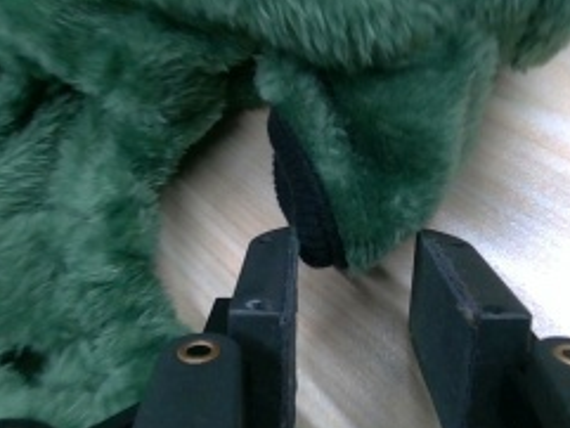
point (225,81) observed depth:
4.9 in.
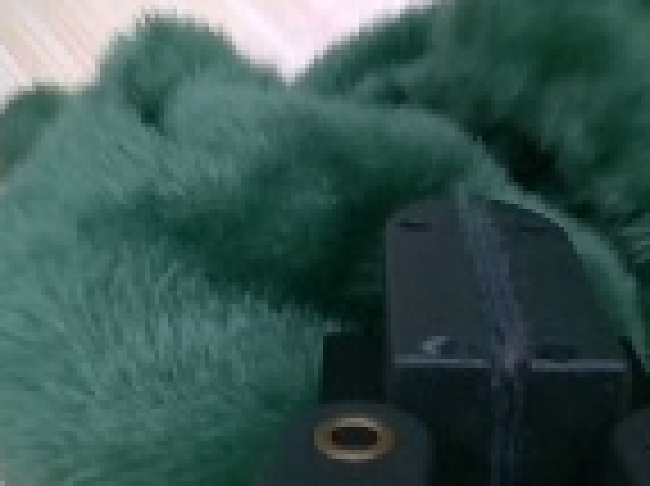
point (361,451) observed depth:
2.7 in.
